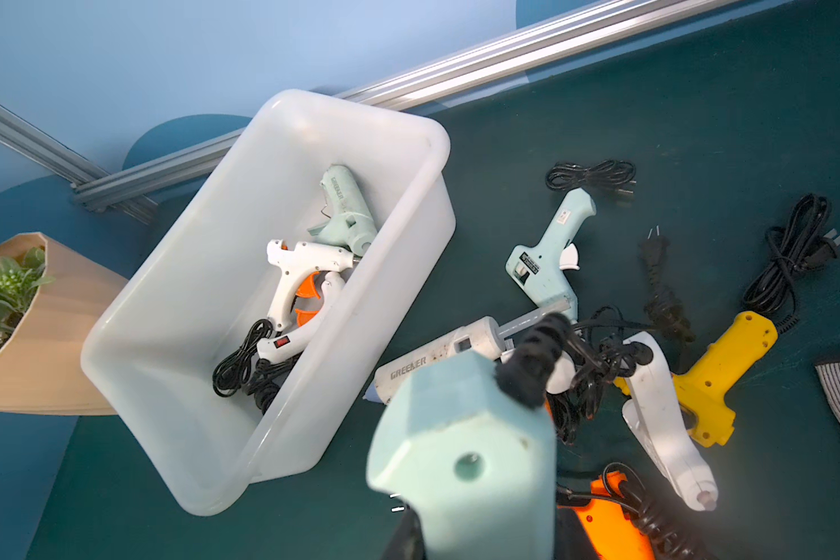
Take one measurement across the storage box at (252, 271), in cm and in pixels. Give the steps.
Actual size ≈ 30.2 cm
Opposite edges: (180, 216), (375, 365)
Size in the image = √((375 - 180)² + (365 - 216)²) = 245 px
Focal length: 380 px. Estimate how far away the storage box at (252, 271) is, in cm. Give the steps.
Depth = focal length × actual size / size in the image = 380 × 30.2 / 245 = 46.8 cm
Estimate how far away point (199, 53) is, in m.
0.509
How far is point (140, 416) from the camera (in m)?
0.373
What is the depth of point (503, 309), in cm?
42.7
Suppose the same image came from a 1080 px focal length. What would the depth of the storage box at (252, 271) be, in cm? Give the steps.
Depth = focal length × actual size / size in the image = 1080 × 30.2 / 245 = 133.1 cm
